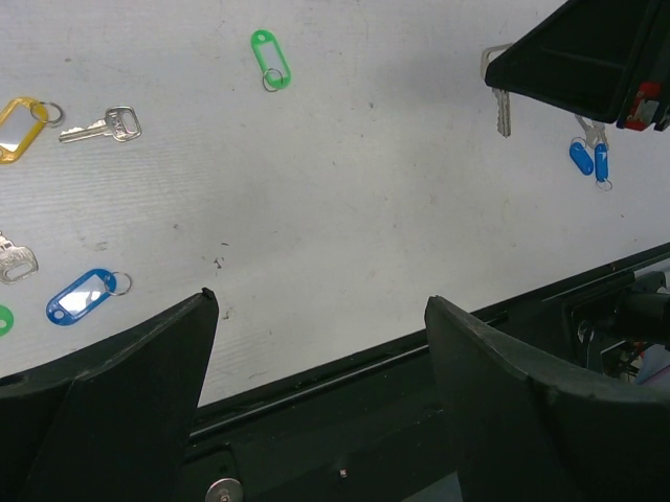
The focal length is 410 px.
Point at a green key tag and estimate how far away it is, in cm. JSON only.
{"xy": [275, 70], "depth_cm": 34.0}
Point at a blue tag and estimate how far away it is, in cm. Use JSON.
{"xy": [94, 287], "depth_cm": 28.9}
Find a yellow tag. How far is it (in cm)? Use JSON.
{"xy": [19, 124], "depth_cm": 27.0}
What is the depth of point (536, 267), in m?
0.471
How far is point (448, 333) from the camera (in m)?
0.119
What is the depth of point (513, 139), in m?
0.452
